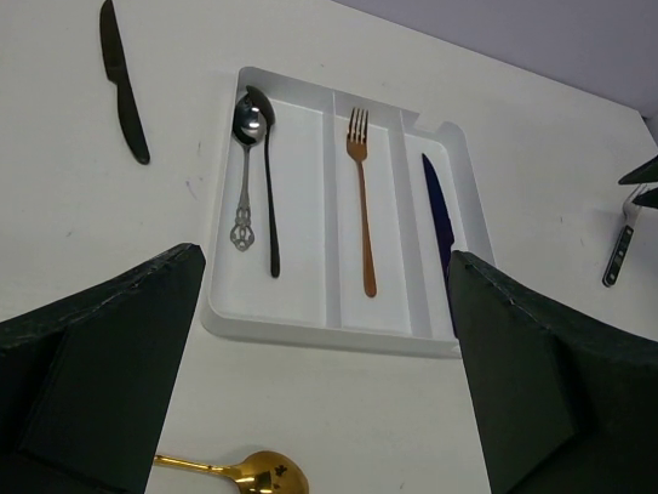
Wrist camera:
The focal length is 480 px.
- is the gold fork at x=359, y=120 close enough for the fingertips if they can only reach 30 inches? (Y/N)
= Y
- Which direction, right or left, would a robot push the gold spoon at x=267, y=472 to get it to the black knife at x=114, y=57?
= left
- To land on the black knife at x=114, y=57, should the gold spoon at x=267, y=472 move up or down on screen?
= up
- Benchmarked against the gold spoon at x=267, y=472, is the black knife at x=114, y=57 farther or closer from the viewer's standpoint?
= farther
